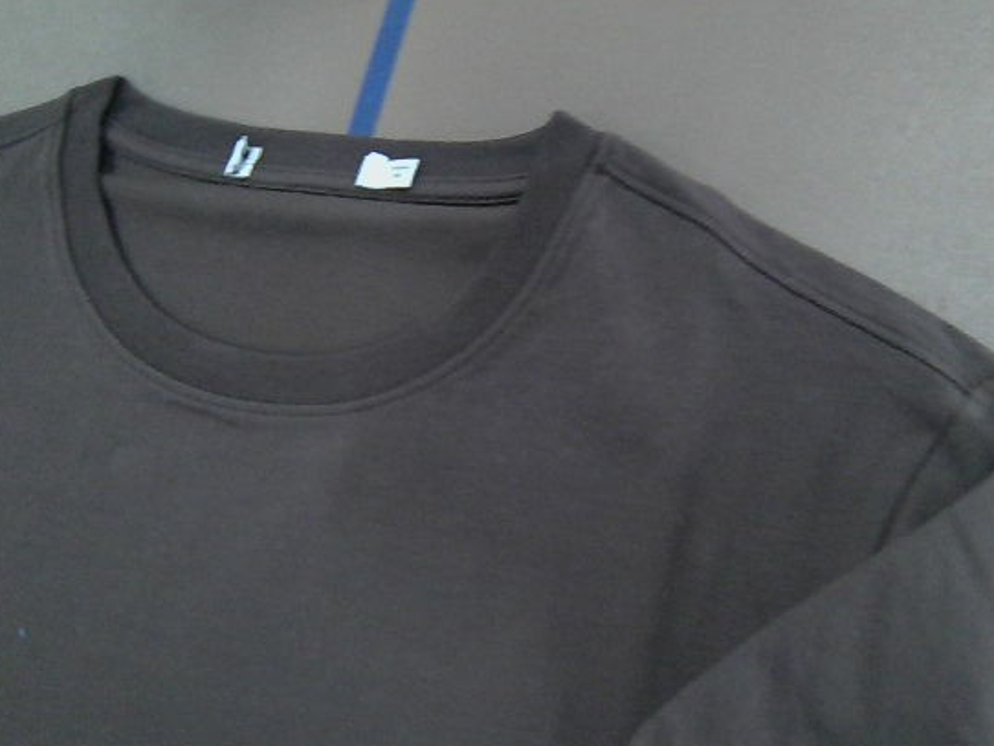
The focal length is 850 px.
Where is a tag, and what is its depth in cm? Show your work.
Position in the image: (380, 171)
Edges: (360, 170), (415, 170)
Size in the image = 415 - 360 = 55 px
Real size ≈ 1.9 cm
Distance = focal length · real size / size in the image = 850 · 1.9 / 55 = 29.4 cm
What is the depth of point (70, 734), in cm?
25.1
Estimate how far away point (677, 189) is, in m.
0.259
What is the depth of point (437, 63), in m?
0.289
